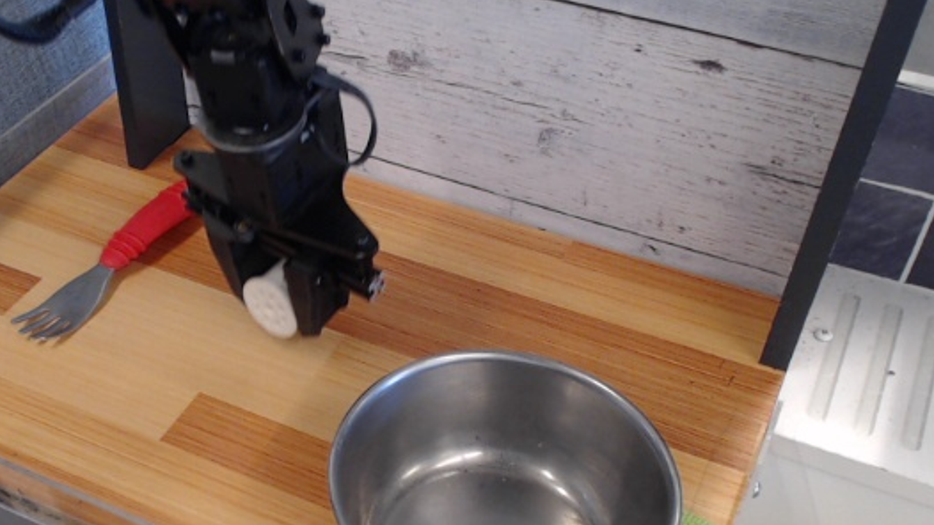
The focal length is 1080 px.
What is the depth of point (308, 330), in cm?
46.9
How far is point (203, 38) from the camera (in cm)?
37.0
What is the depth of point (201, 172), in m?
0.445
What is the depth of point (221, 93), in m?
0.379
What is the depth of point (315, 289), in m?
0.436
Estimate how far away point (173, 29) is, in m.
0.366
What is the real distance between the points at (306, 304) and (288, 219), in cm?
4.1
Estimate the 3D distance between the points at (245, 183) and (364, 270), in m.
0.057
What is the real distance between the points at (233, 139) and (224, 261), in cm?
8.9
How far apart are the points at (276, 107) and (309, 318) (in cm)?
10.5
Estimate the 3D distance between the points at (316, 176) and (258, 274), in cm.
7.1
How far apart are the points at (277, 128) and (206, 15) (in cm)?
4.6
